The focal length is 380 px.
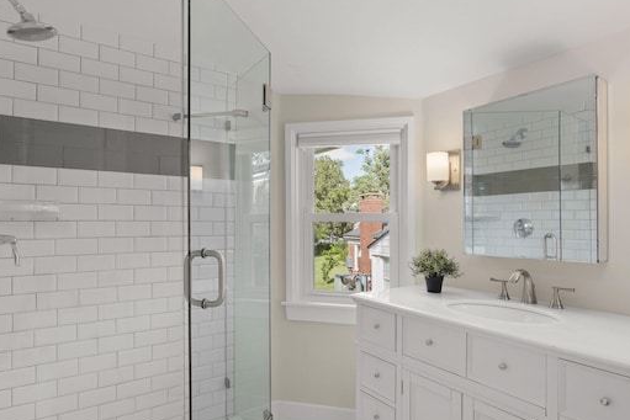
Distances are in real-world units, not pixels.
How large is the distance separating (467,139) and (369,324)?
1.17 meters

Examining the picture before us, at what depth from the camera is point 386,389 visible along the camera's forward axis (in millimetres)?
1770

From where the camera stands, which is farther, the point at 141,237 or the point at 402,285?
the point at 402,285

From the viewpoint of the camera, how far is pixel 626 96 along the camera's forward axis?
64.5 inches

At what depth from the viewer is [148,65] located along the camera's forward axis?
83.4 inches

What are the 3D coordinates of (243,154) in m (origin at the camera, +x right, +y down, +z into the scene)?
(-0.32, -0.25, 1.75)

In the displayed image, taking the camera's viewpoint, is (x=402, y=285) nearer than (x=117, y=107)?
No

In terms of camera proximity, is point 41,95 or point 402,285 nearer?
point 41,95

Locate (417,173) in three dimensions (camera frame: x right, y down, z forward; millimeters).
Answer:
(656, -234, 2493)

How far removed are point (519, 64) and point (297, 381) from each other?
7.50 ft

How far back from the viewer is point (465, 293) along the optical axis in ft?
6.78

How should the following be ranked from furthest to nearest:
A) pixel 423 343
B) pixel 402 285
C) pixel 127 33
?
pixel 402 285
pixel 127 33
pixel 423 343

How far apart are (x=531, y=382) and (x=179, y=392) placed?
1.77 m

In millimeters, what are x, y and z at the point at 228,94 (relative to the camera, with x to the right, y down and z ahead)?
(-358, -477, 1610)

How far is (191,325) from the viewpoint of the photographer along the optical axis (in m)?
1.36

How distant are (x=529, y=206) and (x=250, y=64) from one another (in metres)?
1.49

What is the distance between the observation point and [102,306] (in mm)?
1939

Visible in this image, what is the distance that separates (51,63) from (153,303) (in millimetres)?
1294

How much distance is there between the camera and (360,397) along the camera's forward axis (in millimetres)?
1905

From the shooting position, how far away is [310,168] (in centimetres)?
267

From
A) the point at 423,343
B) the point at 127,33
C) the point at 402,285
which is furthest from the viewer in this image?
the point at 402,285

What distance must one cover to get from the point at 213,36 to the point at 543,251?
1718 millimetres

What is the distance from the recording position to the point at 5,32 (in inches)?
69.1
